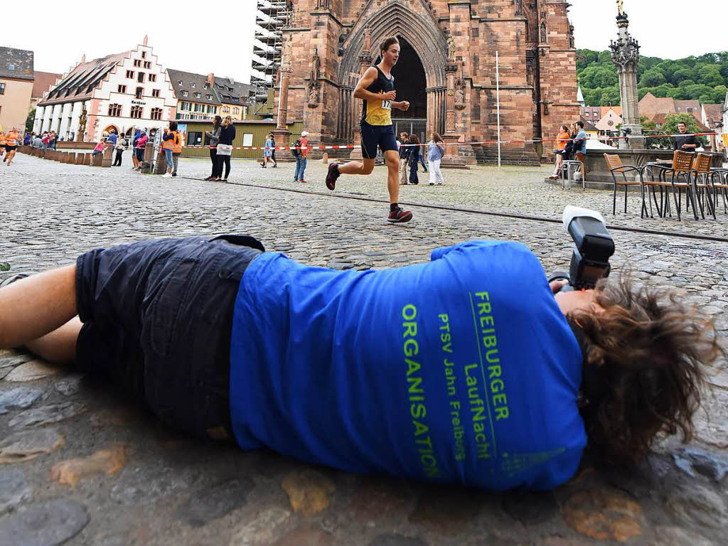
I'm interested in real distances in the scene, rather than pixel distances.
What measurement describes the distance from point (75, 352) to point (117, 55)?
8006cm

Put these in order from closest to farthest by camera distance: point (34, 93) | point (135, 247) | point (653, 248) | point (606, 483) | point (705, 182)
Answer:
point (606, 483) → point (135, 247) → point (653, 248) → point (705, 182) → point (34, 93)

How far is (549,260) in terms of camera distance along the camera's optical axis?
3627mm

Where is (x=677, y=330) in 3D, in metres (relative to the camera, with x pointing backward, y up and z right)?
(-0.91, -0.12, 0.65)

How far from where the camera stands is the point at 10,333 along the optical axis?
1229 millimetres

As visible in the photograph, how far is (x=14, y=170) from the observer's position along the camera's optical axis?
45.8 feet

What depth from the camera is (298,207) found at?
23.0ft

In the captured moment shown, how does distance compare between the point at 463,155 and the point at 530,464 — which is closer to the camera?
the point at 530,464

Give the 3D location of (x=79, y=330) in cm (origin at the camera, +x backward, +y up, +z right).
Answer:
(-160, -21, -105)

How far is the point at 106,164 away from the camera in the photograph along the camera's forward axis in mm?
19797

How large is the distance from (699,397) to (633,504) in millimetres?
315

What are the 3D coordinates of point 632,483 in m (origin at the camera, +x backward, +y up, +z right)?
(-1.13, -0.55, 0.70)

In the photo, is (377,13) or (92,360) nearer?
(92,360)

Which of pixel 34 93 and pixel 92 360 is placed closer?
pixel 92 360

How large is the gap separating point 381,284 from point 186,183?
11.9 meters

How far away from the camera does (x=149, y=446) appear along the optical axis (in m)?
1.23

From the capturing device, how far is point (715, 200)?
7504 millimetres

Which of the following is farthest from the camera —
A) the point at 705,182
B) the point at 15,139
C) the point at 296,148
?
the point at 15,139

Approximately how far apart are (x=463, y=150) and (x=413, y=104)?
550 inches

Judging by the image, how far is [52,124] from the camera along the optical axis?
6419 cm

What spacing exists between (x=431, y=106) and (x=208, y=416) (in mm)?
25596

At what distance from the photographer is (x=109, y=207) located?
6379 millimetres

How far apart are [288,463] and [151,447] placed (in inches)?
15.4
